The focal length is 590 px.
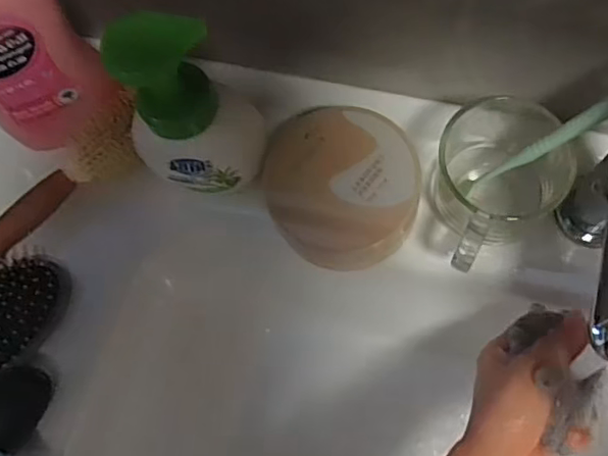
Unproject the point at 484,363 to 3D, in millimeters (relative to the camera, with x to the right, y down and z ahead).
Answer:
(119, 89, 392)

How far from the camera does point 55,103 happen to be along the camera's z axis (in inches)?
17.08

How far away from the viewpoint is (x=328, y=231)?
1.303 feet

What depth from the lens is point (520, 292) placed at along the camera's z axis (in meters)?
0.43

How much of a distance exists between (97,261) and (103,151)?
82mm

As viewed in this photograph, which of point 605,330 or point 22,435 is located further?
point 22,435

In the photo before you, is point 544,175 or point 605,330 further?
point 544,175

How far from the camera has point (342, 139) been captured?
403mm

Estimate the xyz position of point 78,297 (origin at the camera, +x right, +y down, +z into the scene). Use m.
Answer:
(-0.165, 0.050, 0.452)

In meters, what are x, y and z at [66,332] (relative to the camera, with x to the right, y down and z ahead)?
(-0.169, 0.073, 0.443)

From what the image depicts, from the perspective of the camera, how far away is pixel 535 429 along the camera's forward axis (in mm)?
343

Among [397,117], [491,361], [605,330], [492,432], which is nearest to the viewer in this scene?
[605,330]

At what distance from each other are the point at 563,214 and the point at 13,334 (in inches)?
15.01

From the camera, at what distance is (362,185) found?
39.3 centimetres

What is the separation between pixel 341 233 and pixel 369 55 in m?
0.17

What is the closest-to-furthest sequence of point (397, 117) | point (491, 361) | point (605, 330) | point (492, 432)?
point (605, 330)
point (492, 432)
point (491, 361)
point (397, 117)

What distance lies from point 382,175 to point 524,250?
0.12 metres

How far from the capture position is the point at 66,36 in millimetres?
404

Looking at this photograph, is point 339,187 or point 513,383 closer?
point 513,383

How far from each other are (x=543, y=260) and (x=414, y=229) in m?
0.10

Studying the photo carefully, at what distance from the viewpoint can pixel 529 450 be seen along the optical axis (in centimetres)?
34.3

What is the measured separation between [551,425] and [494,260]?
0.12m

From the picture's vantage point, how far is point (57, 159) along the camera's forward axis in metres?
0.45
